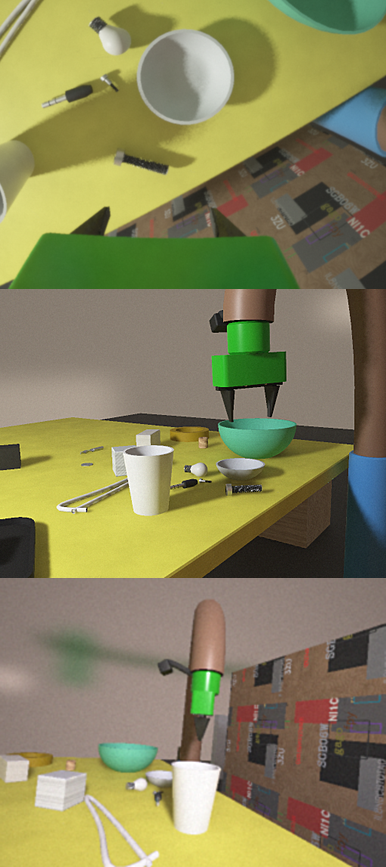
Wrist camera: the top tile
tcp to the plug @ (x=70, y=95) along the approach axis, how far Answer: Around 10.0 cm to go.
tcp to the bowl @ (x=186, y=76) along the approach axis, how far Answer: Around 11.4 cm to go.
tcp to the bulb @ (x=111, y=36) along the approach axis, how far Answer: Around 9.0 cm to go.
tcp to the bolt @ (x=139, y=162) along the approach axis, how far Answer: Around 10.3 cm to go.
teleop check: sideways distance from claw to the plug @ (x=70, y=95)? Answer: For the plug @ (x=70, y=95): 8.9 cm left.
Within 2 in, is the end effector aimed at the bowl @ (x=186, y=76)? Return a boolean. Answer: false
